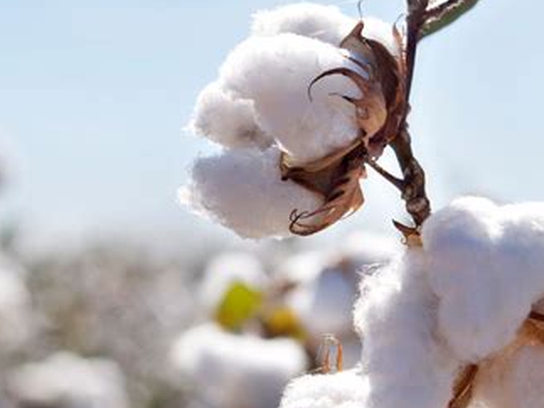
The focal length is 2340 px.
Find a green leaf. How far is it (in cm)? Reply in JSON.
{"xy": [238, 306], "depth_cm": 147.7}
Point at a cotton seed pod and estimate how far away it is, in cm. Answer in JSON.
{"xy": [298, 120], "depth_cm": 59.0}
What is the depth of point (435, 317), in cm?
57.9
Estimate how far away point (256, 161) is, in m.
0.609
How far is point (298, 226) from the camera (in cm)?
60.8
